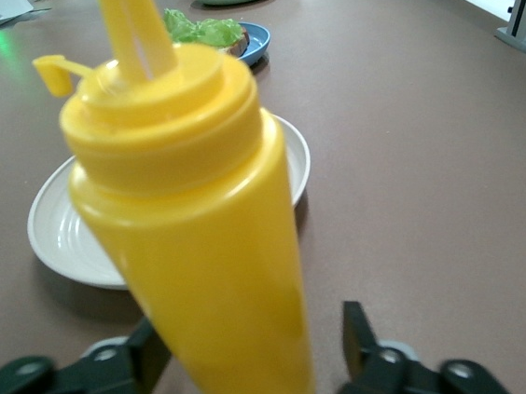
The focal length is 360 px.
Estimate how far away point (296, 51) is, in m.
0.507
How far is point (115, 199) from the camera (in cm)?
6.1
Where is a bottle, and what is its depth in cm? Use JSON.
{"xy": [191, 210], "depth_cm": 6.2}
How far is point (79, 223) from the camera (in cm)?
25.4
